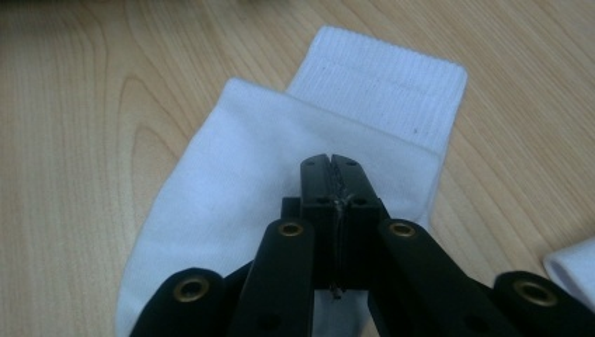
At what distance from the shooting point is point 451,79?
144mm

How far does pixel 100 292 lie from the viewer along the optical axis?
9.9 centimetres

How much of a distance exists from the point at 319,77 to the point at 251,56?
0.111 feet

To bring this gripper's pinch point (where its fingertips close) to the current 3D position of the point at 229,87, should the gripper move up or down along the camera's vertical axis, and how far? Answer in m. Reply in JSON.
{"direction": "up", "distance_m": 0.042}

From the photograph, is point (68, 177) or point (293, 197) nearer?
point (293, 197)

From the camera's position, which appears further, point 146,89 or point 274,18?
point 274,18

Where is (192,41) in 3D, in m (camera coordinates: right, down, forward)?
(-0.050, -0.061, 0.147)

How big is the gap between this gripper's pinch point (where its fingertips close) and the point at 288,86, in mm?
52

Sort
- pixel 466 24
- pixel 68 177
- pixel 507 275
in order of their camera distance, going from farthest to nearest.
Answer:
pixel 466 24, pixel 68 177, pixel 507 275

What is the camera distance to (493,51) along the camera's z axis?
0.510 feet

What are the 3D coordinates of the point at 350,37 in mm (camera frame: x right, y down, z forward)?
(27, -66, 153)

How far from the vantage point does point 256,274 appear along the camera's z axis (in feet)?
0.19

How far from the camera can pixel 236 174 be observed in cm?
9.8

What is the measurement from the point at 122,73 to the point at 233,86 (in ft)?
0.17

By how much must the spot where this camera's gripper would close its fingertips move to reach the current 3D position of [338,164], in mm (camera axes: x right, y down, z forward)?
(4, -8, -17)

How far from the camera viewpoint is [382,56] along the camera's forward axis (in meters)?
0.15

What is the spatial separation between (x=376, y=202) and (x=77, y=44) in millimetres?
155

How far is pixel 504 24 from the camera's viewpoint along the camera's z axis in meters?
0.16

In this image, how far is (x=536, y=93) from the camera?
0.14 metres

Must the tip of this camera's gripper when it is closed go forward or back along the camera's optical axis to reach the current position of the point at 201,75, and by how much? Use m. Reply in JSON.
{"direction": "forward", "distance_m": 0.026}

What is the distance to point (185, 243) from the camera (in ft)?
0.34

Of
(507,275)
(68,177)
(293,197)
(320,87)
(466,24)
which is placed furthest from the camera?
(466,24)

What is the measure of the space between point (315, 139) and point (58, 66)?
122 mm

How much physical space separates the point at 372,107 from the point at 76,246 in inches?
4.94

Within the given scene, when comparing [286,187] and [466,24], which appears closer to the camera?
[286,187]

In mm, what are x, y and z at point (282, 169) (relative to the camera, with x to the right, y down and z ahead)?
(-5, 0, 100)

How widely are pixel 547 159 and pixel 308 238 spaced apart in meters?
0.12
